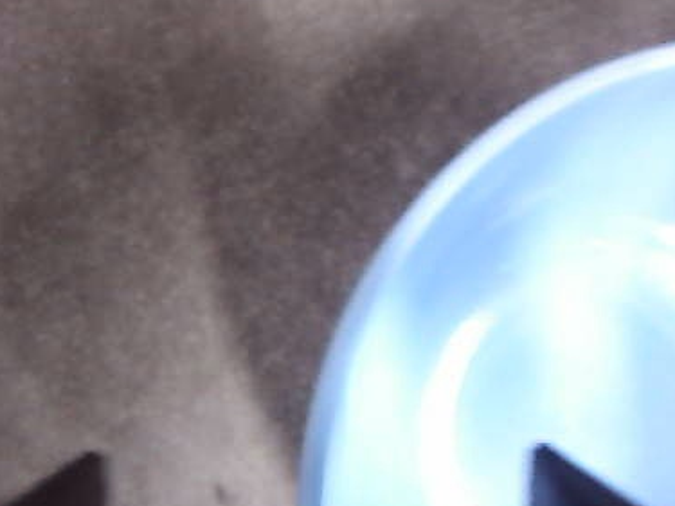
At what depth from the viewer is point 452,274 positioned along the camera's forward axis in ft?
0.51

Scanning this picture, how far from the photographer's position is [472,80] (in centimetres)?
17.1

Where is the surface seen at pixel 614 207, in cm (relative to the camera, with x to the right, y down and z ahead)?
(5.3, -0.9, 15.8)

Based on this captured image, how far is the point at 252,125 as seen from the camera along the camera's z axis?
0.16 m

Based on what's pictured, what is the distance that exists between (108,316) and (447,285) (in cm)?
6.6

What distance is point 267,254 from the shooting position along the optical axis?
16.3 cm

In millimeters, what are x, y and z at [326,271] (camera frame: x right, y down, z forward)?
(-2, 4, 166)

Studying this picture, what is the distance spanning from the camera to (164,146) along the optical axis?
15.9cm

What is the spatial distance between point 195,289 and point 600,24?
102 millimetres

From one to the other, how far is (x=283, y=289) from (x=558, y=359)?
5.7 cm

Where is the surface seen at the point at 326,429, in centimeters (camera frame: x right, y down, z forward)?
(-0.1, 2.4, 11.0)

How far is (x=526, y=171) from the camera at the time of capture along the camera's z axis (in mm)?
135

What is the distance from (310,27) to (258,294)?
54 mm

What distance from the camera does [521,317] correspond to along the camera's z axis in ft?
0.54

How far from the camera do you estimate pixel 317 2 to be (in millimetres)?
165

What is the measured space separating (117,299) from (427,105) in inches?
2.90

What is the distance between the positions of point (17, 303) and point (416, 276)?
0.08 meters

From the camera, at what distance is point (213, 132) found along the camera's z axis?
0.16 meters
